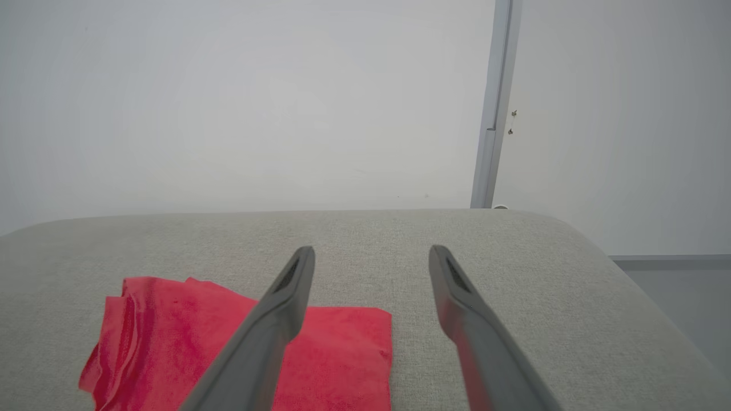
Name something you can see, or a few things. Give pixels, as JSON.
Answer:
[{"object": "garment", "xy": [189, 337]}]

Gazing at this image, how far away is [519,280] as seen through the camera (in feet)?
0.996

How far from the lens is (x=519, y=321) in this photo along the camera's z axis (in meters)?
0.256

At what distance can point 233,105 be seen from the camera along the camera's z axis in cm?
58.4

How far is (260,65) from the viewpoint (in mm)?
546

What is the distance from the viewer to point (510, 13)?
0.498 meters

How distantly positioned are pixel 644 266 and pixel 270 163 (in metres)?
0.994

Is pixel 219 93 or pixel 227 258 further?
pixel 219 93

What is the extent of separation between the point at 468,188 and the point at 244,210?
1.758ft

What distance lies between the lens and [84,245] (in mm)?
409

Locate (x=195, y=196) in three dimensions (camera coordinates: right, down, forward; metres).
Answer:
(-0.414, -0.019, 0.684)

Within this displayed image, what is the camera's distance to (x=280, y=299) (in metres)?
0.078

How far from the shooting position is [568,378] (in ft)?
0.687

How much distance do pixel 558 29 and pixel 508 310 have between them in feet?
1.756

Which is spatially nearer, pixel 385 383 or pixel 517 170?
pixel 385 383

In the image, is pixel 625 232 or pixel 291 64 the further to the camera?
pixel 625 232

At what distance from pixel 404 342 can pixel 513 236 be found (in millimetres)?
232

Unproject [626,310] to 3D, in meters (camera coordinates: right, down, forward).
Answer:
(0.251, 0.102, 0.259)
